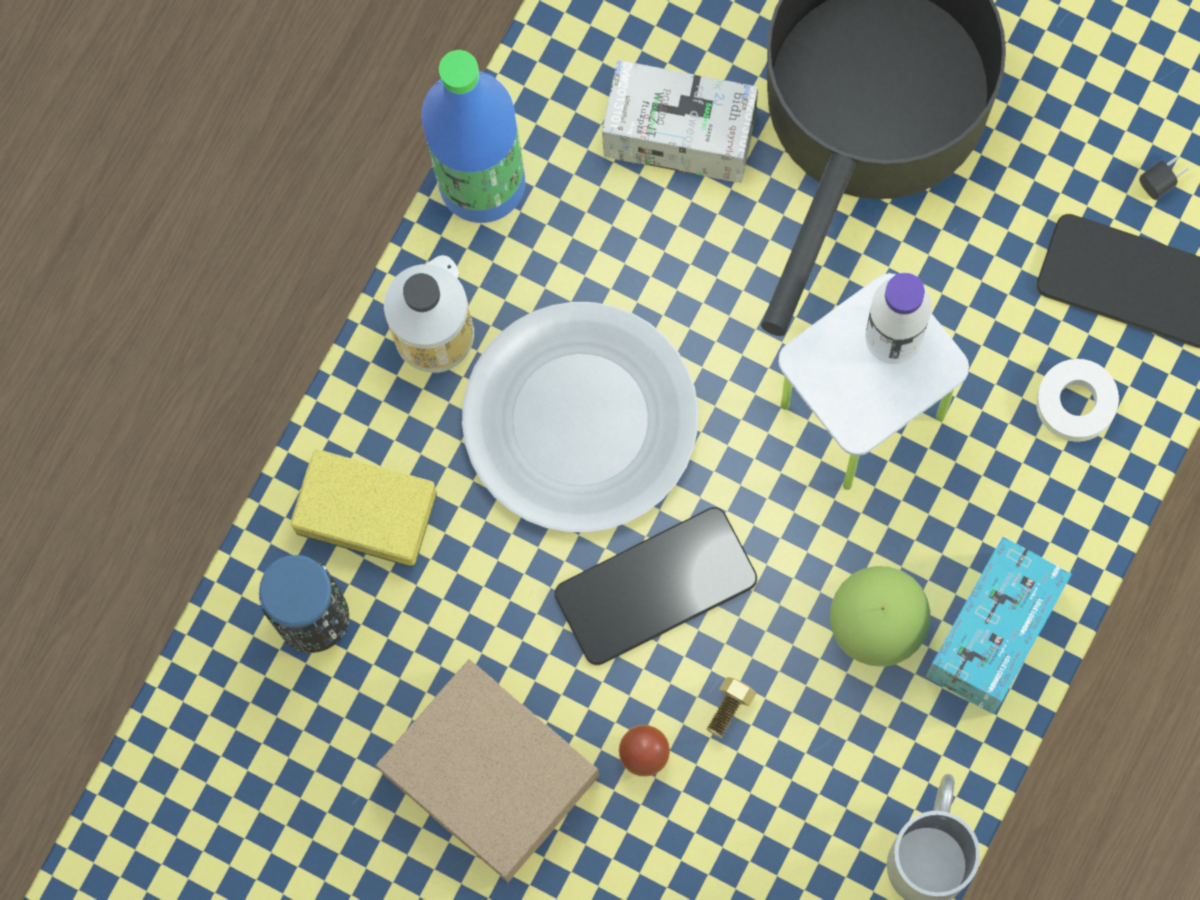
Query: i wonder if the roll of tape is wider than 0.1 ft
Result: Yes.
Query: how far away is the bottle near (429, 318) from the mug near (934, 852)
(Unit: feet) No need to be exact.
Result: 2
